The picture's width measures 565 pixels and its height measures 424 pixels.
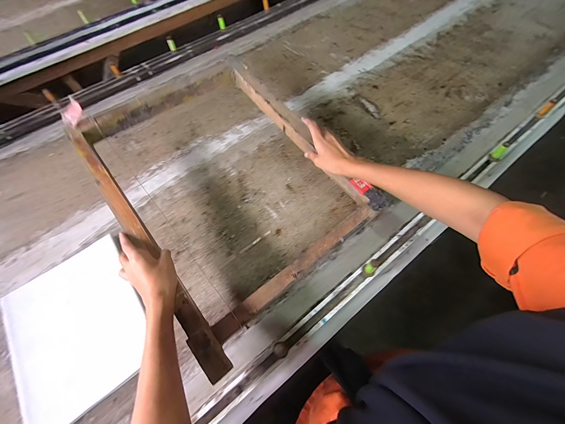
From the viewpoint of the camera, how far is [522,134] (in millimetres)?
568

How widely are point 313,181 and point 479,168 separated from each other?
35.0 centimetres

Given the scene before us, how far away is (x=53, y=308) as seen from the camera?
0.453 meters

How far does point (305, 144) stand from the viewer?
0.535m

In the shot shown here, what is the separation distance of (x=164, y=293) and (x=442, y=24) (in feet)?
3.782

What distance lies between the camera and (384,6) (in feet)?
3.094

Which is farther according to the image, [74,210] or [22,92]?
[22,92]

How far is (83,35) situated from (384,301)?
1.662 m

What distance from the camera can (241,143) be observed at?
652 mm

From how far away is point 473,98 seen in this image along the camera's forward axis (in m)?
0.681

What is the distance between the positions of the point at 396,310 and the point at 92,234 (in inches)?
49.08

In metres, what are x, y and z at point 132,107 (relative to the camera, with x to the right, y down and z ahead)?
(-0.313, -0.218, 0.537)

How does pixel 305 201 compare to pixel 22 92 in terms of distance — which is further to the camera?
pixel 22 92

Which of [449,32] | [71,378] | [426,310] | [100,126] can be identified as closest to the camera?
[71,378]

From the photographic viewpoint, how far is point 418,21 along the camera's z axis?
89.4 cm

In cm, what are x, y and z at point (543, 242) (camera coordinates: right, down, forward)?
(24.1, 2.8, 23.8)

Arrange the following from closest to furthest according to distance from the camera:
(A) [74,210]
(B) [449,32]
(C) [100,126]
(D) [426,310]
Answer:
(C) [100,126], (A) [74,210], (B) [449,32], (D) [426,310]

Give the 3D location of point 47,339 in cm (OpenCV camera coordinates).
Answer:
(-38.8, 21.0, 42.5)

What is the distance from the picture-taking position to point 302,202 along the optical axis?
0.554 metres

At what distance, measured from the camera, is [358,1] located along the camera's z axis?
38.72 inches

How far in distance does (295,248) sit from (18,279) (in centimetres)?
54.8

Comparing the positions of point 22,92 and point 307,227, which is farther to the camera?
point 22,92

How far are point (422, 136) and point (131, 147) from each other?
73.1cm
